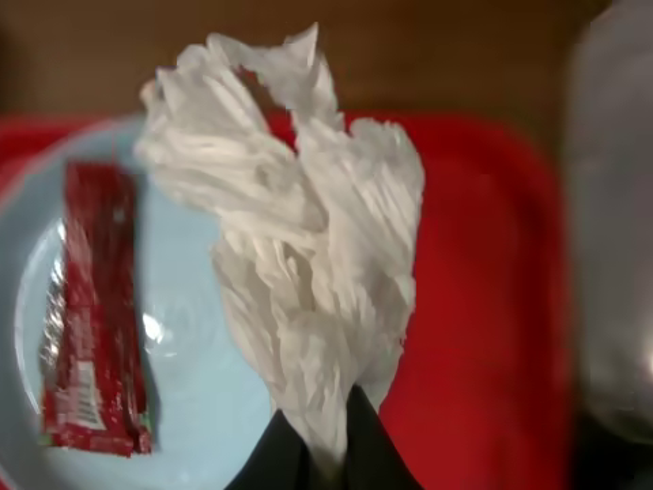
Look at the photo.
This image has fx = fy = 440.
So how far is the surface at (184,185) from the surface at (399,283)? Report lengths in m. No need to be exact.
Answer: 0.06 meters or so.
Between the surface at (55,365) and the crumpled napkin located at (302,232), which is nearer the lens? Write "N/A" for anything that's not in the picture.
Answer: The crumpled napkin located at (302,232) is closer to the camera.
How far back from the lens is the surface at (10,119)? Report lengths in m. No need to be exact.
Answer: Roughly 0.24 meters from the viewpoint.
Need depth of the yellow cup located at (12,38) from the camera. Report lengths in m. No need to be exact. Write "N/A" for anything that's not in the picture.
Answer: N/A
